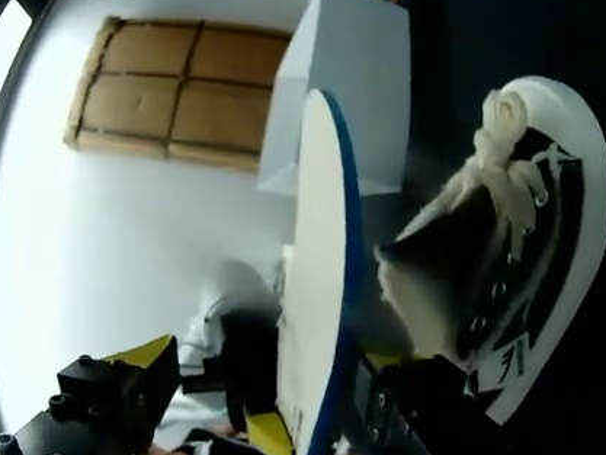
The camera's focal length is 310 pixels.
(1) The surface at (211, 150) nearer to the lens than the surface at (388, 432)? True or false?
Solution: false
(2) From where this photo was taken, how far away is the surface at (106, 101)? (Unit: metres) Just the number.
Solution: 1.25
(3) Compute the depth of the surface at (430, 189) in camera coordinates. (Unit: metres) Just the number.
Solution: 0.31
(4) depth from camera for the surface at (282, 234)
(Unit: metres) Just the number.
Solution: 1.58
(5) What's the spatial distance between the surface at (282, 234) and the surface at (106, 101)? (Unit: metres) Just the number.
Solution: 1.17
(6) Along the viewing direction, how far away is the surface at (71, 377)? (Unit: metres) Just the number.
Solution: 0.06
(7) Guess how far the surface at (273, 73) is from the lens. (Unit: metres) Just the number.
Solution: 1.42
(8) how far apart the surface at (71, 377) and the surface at (388, 432)
(Unit: metres) Just the number.
Solution: 0.09
